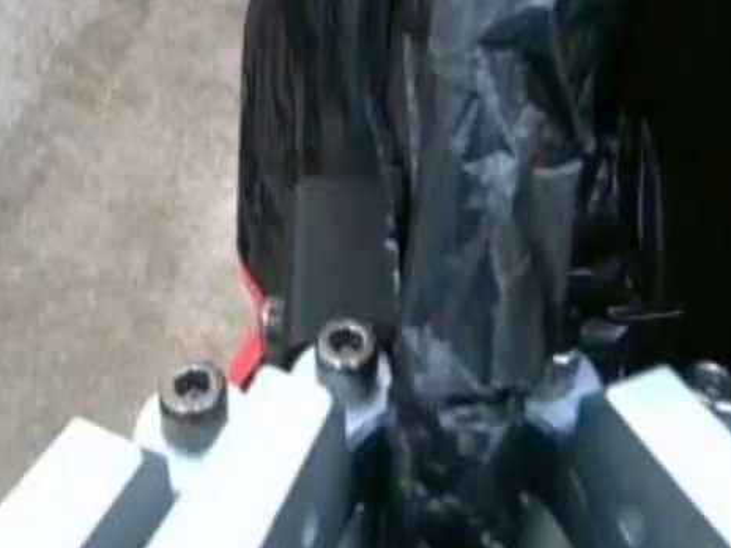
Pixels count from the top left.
### What distance is the point at column 142, row 380 from the camera at? Tell me briefly.
Close to 0.597 meters.

### Is the point at column 55, row 148 or is the point at column 204, row 62 the farther one from the camera? Answer in a sentence.
That's the point at column 204, row 62.

### Depth estimate for the point at column 41, row 241, please. Tell me briefly.
Depth: 0.619 meters.

